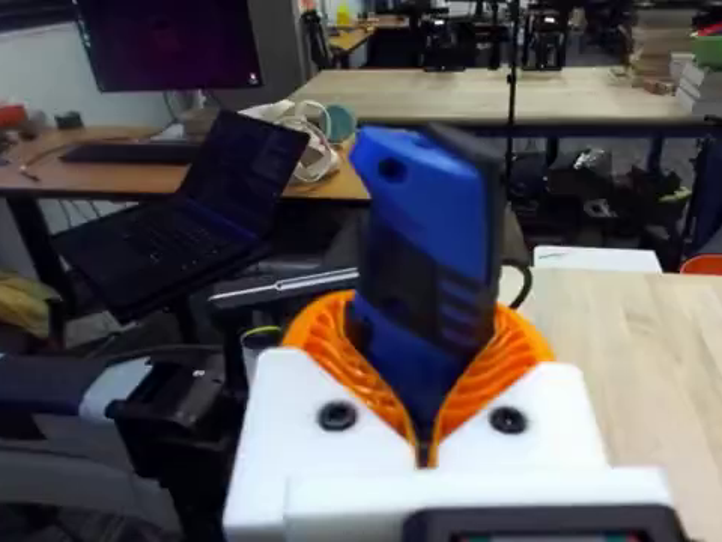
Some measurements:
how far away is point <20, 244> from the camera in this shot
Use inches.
Depth: 91.6 in.
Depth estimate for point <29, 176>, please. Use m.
Depth: 1.724 m.
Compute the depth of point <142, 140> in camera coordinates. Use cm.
Depth: 193.2 cm.
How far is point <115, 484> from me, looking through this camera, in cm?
I'd estimate 40.3 cm.
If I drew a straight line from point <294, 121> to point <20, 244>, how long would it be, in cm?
Roughly 145.1 cm in a straight line.
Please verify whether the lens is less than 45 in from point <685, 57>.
No.
